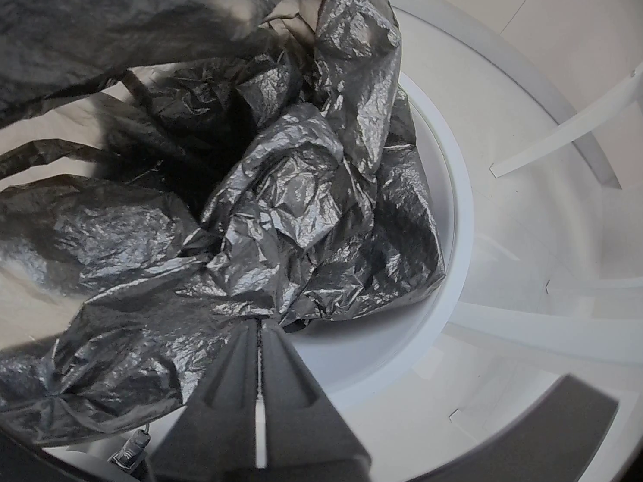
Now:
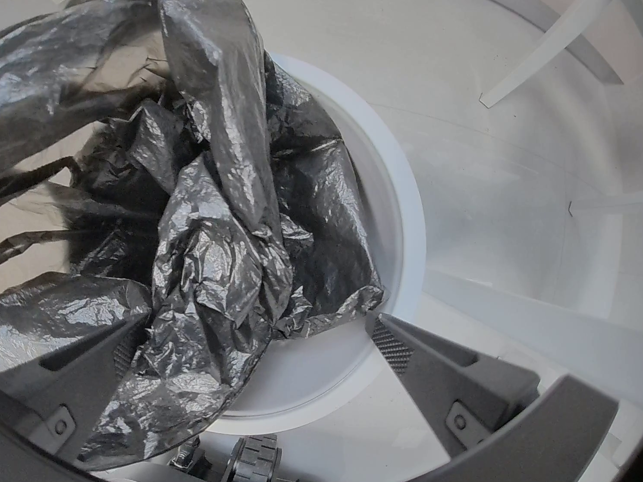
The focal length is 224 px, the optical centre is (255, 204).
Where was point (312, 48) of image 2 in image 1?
hidden
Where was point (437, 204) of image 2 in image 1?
hidden
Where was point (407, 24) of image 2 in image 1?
[444, 85]
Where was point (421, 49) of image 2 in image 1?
[451, 110]
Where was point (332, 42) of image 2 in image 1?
hidden
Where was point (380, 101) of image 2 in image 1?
hidden
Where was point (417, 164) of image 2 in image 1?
hidden
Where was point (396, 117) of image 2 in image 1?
hidden
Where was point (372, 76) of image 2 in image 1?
hidden
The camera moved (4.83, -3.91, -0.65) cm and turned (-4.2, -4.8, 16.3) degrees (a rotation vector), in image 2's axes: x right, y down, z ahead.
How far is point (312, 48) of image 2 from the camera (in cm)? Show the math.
Match in image 1: hidden, so can't triangulate
Depth ≈ 35.4 cm
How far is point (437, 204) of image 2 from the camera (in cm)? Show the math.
Match in image 1: hidden, so can't triangulate
Depth ≈ 29.1 cm
